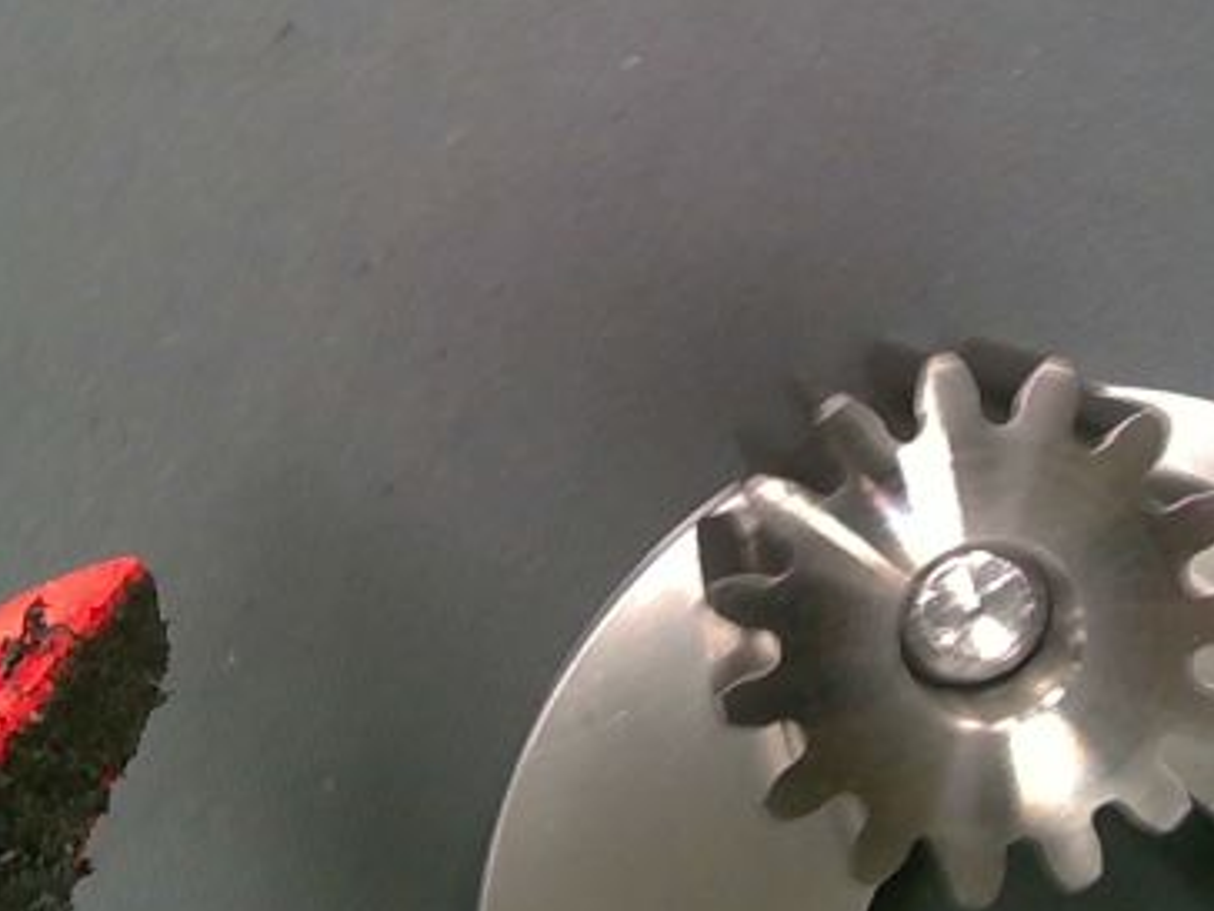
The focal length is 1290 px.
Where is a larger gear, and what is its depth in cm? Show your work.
Position in the image: (978, 622)
Edges: (777, 811), (1162, 475)
Size in the image = √((1162 − 777)² + (811 − 475)²) = 511 px
True size ≈ 4.5 cm
Distance from the camera = focal length × true size / size in the image = 1290 × 4.5 / 511 = 11.4 cm
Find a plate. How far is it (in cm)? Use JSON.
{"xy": [632, 889], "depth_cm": 13.9}
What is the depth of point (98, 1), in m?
0.14
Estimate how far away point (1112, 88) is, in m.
0.15
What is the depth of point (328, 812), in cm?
14.3
